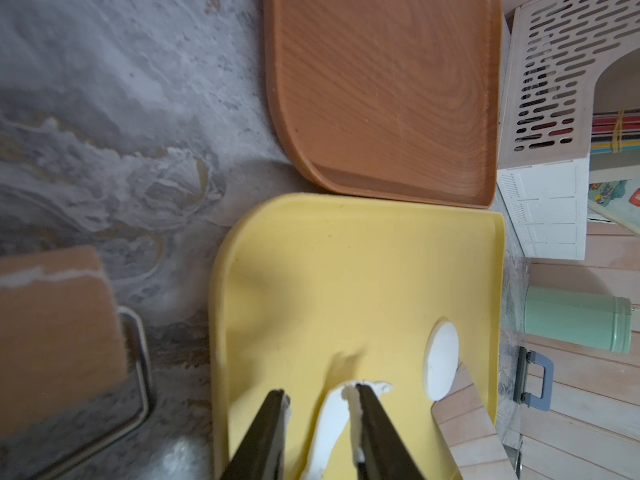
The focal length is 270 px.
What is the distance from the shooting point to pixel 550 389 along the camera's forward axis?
0.538 metres

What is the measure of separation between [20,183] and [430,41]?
0.781 ft

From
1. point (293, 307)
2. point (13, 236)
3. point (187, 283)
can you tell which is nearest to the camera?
point (13, 236)

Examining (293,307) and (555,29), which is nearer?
(293,307)

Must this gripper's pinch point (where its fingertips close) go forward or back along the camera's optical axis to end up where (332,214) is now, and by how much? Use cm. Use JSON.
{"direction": "forward", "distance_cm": 3.3}

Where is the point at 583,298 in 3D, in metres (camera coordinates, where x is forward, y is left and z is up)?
(0.543, -0.536, -0.111)

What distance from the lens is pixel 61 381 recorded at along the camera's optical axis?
0.174 ft

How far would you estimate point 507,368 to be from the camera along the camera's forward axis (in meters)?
0.480

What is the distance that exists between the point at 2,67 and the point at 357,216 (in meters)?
0.124

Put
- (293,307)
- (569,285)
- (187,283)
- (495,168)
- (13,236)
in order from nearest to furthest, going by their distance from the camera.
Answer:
1. (13,236)
2. (187,283)
3. (293,307)
4. (495,168)
5. (569,285)

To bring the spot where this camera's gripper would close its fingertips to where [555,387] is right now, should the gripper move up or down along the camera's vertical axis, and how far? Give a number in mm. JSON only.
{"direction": "down", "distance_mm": 274}

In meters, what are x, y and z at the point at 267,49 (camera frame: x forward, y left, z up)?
(0.100, 0.020, 0.066)

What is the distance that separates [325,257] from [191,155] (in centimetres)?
6.8

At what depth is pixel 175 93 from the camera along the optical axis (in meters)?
0.085

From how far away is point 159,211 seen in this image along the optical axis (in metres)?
0.082

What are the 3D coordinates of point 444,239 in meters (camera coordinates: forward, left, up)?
(0.227, -0.105, 0.000)

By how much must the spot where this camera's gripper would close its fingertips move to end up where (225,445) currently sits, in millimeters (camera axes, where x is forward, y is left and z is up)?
(-7, 31, -11)

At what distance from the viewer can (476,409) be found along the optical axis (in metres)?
0.238

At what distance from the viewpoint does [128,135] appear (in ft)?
0.251

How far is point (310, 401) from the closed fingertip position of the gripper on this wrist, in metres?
0.036

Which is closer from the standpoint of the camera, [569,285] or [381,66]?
[381,66]

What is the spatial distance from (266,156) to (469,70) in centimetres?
25.6

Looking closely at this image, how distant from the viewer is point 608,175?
0.316 m

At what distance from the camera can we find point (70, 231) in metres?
0.068

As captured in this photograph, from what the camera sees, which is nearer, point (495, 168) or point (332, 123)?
point (332, 123)

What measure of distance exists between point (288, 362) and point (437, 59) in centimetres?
22.7

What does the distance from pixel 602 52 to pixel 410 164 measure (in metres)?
0.327
